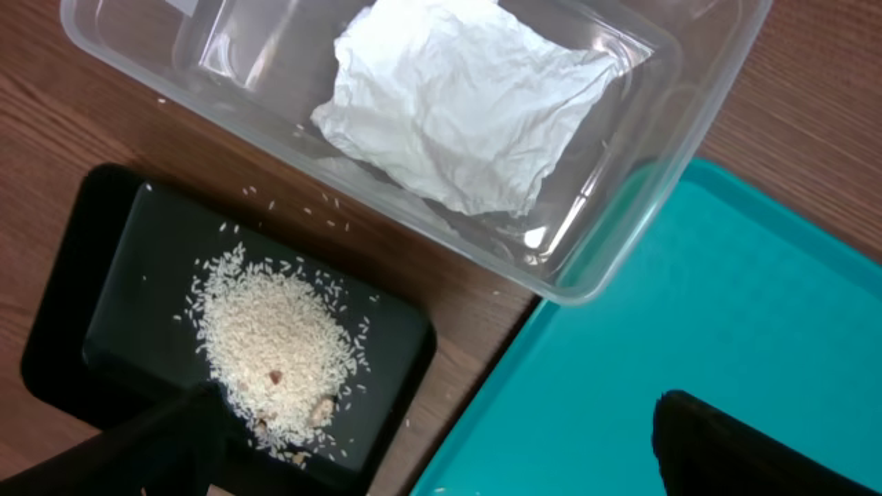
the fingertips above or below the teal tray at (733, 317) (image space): Below.
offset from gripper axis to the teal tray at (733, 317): Right 20.9 cm and down 11.2 cm.
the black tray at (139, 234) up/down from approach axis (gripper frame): Down 7.1 cm.
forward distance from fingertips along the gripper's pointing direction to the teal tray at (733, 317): 19.6 cm.
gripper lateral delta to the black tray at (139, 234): Left 23.9 cm.
